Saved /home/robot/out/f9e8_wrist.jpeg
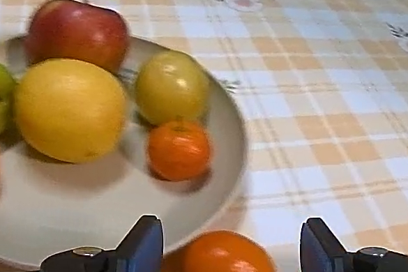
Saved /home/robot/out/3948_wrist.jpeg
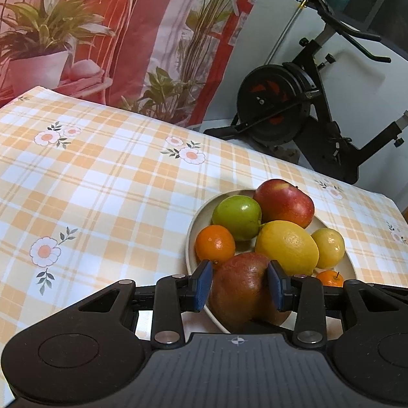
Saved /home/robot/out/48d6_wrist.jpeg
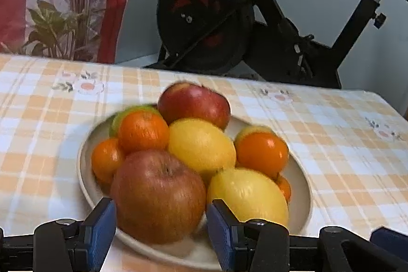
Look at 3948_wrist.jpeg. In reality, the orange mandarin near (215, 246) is 35 millimetres wide.
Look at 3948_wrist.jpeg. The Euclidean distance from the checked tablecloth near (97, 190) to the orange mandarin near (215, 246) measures 143 millimetres.
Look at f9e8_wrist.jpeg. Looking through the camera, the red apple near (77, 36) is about 299 millimetres away.
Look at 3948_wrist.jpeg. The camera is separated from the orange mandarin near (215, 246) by 199 millimetres.
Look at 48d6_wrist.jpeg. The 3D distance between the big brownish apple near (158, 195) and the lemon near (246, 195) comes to 58 millimetres.
